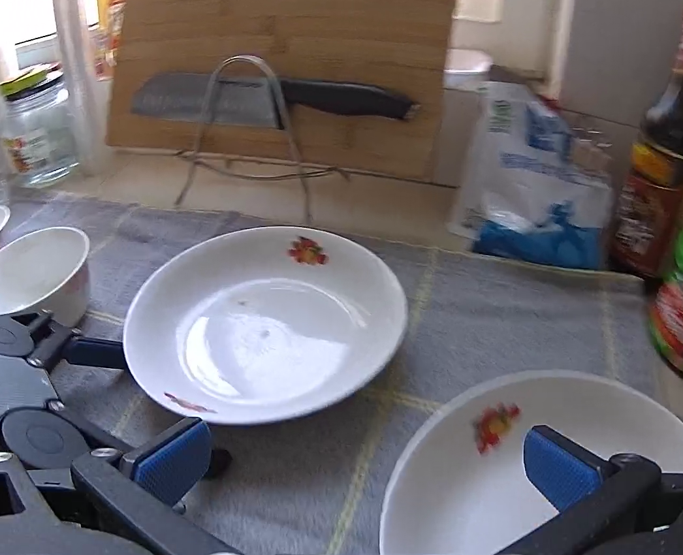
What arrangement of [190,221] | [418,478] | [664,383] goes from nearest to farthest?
[418,478], [664,383], [190,221]

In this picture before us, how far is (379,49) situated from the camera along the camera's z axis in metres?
0.395

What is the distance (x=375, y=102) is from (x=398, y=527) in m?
0.321

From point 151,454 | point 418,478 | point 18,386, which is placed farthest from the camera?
point 418,478

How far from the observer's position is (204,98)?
440mm

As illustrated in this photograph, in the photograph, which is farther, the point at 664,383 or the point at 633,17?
the point at 633,17

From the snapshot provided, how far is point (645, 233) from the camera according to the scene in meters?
0.354

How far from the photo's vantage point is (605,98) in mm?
407

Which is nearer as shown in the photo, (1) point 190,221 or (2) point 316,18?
(2) point 316,18

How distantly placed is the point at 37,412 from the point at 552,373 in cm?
25.9

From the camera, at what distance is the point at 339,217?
453mm

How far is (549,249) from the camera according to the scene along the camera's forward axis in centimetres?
37.9

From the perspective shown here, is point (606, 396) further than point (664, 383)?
No

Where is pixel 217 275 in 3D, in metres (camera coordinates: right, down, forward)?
(-0.093, -0.002, 0.359)

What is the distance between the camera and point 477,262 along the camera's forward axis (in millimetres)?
393

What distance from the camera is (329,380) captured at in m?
0.287

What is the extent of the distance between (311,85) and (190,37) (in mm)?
154

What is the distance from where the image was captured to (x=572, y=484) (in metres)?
0.094

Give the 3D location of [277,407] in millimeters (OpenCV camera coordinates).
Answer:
(-35, 70, 258)

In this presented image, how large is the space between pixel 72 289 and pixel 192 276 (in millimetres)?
91

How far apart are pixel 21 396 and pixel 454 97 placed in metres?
0.432

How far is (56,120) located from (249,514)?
54.2 centimetres

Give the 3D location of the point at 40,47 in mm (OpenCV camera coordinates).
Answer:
(-538, -416, 675)
